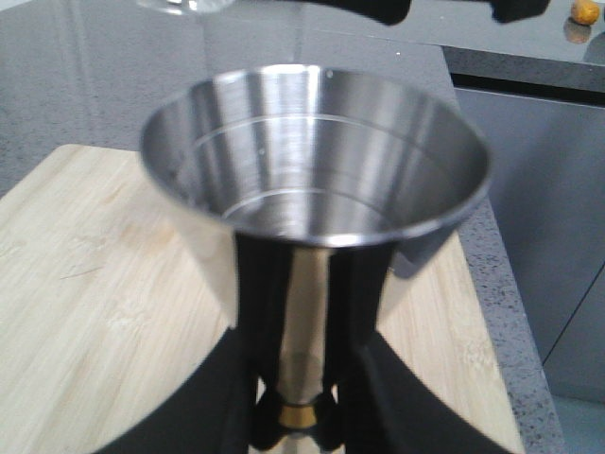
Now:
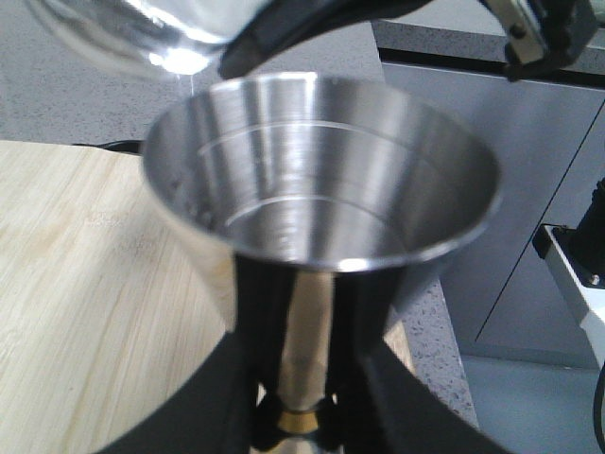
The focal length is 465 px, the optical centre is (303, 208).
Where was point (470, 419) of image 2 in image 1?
[553, 427]
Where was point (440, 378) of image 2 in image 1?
[523, 388]
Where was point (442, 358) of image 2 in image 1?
[525, 369]
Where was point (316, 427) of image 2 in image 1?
moved
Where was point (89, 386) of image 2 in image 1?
hidden
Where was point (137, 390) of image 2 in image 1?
hidden
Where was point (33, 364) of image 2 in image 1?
[165, 338]
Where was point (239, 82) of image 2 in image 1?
moved
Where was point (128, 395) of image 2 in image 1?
hidden
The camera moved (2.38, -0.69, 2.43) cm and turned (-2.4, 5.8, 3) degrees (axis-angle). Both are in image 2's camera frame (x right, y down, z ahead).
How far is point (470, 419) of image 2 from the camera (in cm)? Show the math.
Match in image 1: (553, 427)
Lens distortion: small
With the camera's turn undone = (553, 427) rotated by (2.4, -5.8, -3) degrees = (501, 383)
Parallax in y = 383 - 419 = -36 px
Pixels from centre = 383 - 208 = 175 px
Depth = (focal length × move down - pixels from centre × move ahead) / parallax = (465 × (-0.69) - 175 × 2.43) / (-36) = (-320.85 - 425.25) / (-36) = -746.1 / (-36) = 20.7 cm
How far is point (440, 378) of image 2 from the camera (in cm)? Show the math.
Match in image 1: (523, 388)
Lens distortion: small
With the camera's turn undone = (523, 388) rotated by (2.4, -5.8, -3) degrees = (473, 349)
Parallax in x = 473 - 440 = 33 px
Pixels from centre = 473 - 303 = 170 px
Depth = (focal length × move right - pixels from centre × move ahead) / parallax = (465 × 2.38 - 170 × 2.43) / 33 = (1106.7 - 413.1) / 33 = 693.6 / 33 = 21.0 cm
